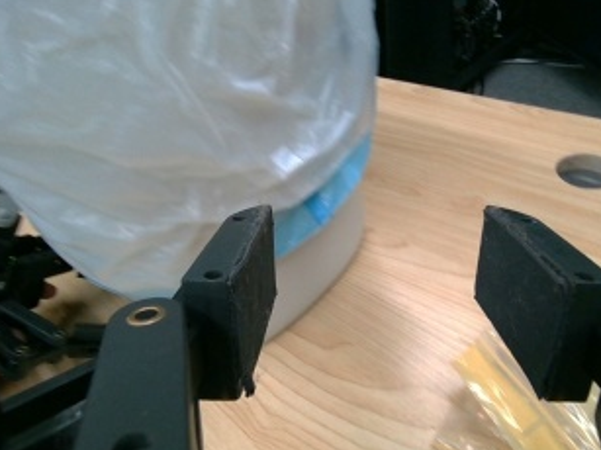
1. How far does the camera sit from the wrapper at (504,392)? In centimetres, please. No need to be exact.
roughly 21 cm
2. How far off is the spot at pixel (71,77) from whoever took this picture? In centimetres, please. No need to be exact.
roughly 14 cm
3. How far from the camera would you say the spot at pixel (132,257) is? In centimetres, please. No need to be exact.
roughly 20 cm
